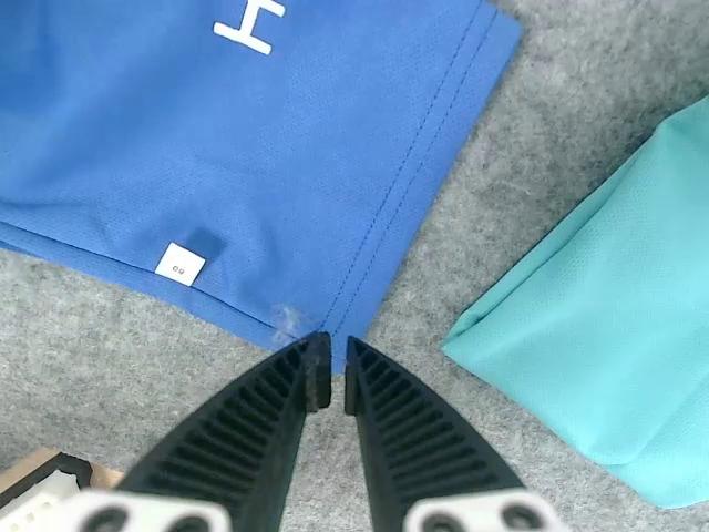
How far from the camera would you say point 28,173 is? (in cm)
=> 19.0
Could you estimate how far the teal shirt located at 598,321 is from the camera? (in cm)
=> 19.8
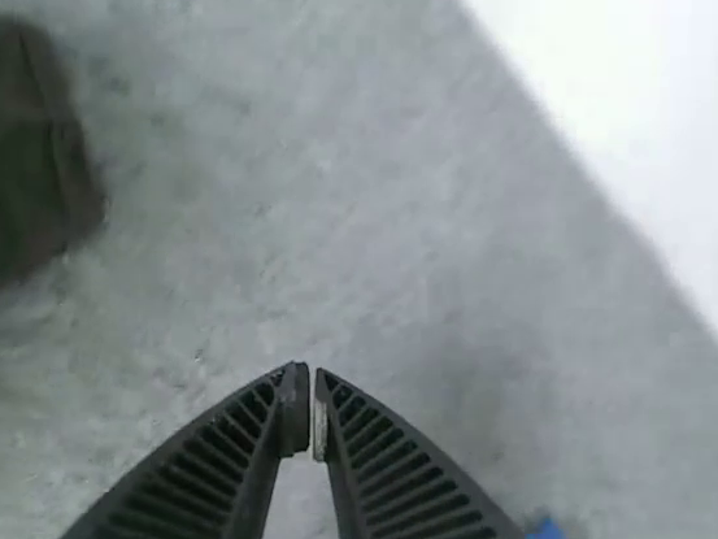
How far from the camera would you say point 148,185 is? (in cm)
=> 31.0
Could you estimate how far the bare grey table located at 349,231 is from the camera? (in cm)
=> 34.9
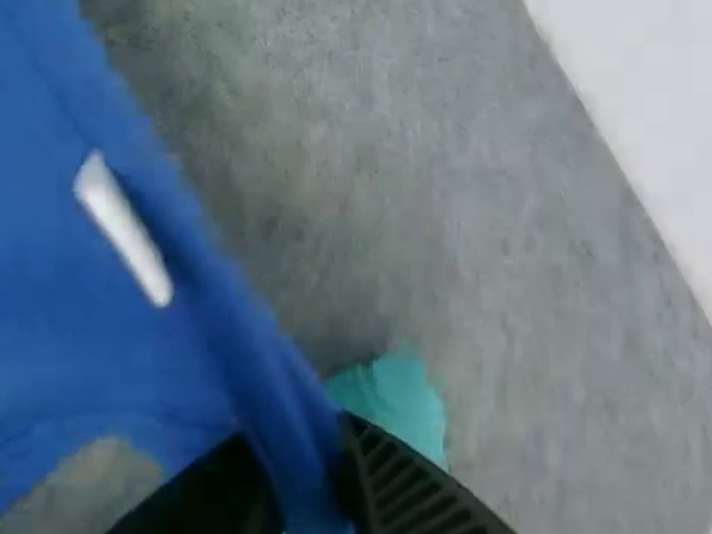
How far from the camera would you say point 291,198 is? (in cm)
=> 31.0
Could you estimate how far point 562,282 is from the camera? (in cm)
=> 42.2
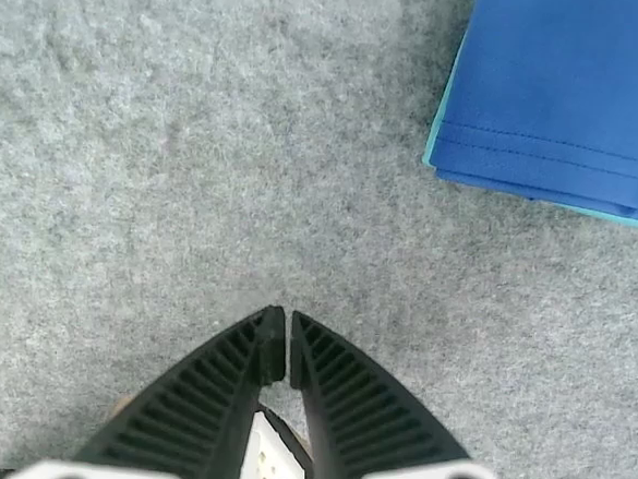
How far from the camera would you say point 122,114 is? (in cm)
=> 20.9
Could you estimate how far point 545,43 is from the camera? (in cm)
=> 16.4
